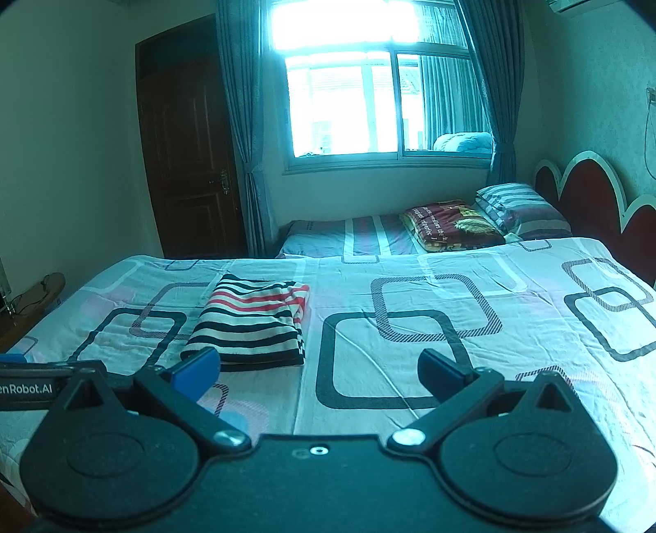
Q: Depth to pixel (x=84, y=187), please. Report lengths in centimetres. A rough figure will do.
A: 153 cm
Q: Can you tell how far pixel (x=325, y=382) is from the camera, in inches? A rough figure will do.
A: 19 in
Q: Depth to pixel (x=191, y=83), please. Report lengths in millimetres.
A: 1865 mm
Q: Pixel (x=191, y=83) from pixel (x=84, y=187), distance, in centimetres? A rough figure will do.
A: 114 cm
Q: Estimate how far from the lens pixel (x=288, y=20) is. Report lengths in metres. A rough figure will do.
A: 1.71 m
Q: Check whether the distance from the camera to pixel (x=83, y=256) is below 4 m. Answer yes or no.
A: yes
